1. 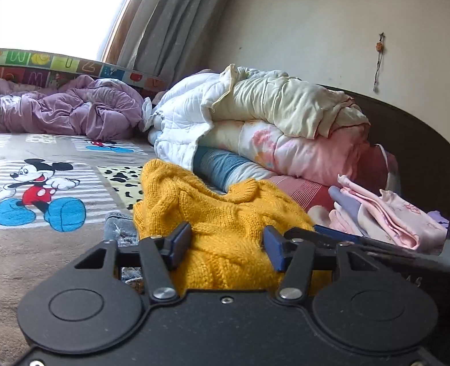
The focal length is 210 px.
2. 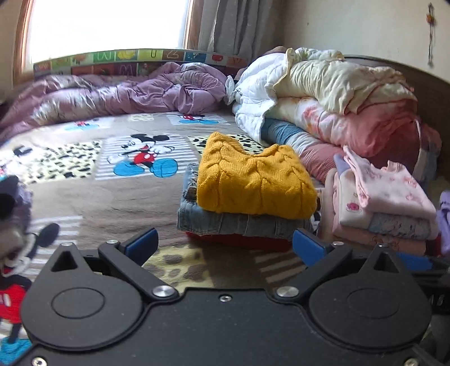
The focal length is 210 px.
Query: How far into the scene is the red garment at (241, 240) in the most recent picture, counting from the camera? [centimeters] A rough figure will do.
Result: About 35 centimetres.
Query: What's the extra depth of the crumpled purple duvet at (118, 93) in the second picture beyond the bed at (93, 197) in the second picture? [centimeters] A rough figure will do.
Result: About 65 centimetres.
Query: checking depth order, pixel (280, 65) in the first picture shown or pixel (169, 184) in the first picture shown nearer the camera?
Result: Pixel (169, 184) in the first picture shown.
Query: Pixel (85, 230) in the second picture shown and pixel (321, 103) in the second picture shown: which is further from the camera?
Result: Pixel (321, 103) in the second picture shown.
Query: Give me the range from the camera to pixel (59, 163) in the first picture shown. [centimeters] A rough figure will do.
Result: About 47 centimetres.
